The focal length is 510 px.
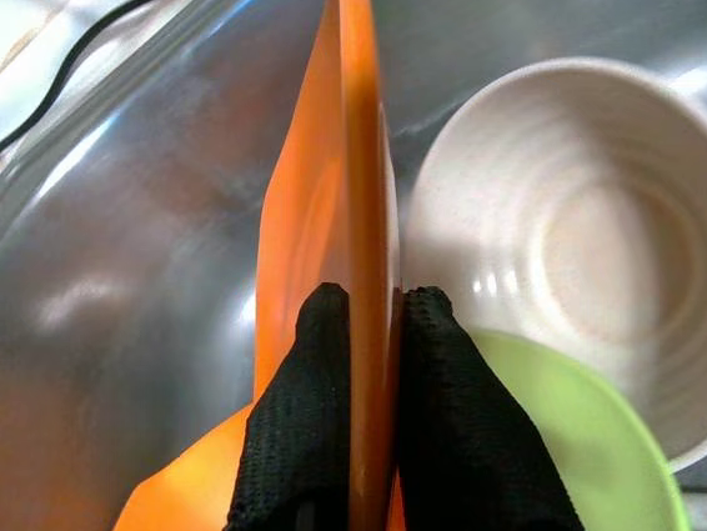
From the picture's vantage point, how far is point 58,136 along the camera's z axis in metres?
0.283

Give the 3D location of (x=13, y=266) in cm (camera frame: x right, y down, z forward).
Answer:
(-18.6, 0.1, 26.6)

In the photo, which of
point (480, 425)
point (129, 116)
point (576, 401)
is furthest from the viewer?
point (129, 116)

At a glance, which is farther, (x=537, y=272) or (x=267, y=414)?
(x=537, y=272)

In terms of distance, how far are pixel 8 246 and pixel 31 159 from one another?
5.7 centimetres

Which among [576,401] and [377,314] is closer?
[377,314]

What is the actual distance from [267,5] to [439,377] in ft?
0.754

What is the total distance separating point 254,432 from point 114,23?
346 millimetres

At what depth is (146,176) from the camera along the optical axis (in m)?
0.291

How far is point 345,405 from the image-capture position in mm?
66

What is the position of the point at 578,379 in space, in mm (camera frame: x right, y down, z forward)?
(82, 42, 183)

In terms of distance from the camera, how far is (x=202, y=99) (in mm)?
268

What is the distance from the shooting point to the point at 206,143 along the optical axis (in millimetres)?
286

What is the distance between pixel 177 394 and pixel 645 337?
0.260 metres

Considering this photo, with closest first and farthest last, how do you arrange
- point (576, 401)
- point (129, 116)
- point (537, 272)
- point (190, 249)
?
point (576, 401), point (537, 272), point (129, 116), point (190, 249)

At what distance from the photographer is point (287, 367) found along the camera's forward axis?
2.86 inches

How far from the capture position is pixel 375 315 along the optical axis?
67mm

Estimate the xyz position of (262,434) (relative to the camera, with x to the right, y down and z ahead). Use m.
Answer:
(-0.011, 0.021, 0.062)

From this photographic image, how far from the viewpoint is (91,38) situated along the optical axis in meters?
0.329

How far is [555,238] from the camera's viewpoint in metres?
0.219

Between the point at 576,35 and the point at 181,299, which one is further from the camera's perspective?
the point at 181,299

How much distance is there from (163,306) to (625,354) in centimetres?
26.1
